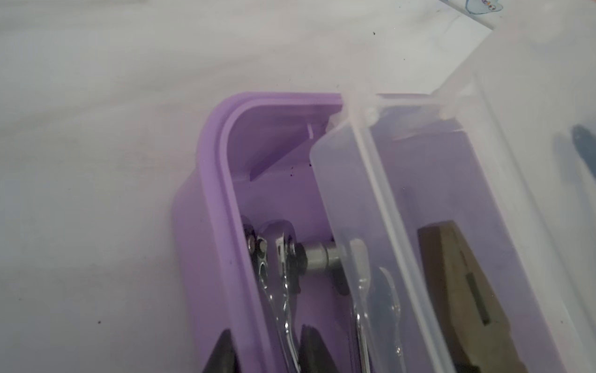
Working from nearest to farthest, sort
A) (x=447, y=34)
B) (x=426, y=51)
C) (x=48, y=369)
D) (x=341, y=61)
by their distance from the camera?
(x=48, y=369) < (x=341, y=61) < (x=426, y=51) < (x=447, y=34)

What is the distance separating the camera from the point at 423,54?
345 mm

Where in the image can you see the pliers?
(472,309)

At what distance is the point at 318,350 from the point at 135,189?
104 mm

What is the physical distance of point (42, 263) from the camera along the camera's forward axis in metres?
0.113

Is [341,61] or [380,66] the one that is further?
[380,66]

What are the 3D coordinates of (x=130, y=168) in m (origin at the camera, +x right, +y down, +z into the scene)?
(-0.078, -0.008, 0.140)

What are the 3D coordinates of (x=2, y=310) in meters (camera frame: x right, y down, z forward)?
(-0.104, 0.041, 0.104)

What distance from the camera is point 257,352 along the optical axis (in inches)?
3.29

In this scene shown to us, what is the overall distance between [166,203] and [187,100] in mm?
56

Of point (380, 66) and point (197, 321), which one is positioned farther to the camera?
point (380, 66)

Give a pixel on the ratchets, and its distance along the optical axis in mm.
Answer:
(278,266), 152 mm

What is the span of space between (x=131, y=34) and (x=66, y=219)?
96 millimetres

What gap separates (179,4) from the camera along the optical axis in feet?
0.591

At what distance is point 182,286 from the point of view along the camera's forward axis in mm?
142

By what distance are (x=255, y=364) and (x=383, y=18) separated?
0.325m

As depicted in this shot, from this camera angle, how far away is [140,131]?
147 millimetres

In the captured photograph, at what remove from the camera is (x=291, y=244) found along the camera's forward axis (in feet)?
0.522

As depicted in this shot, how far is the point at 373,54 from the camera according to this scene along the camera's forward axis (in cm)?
28.8
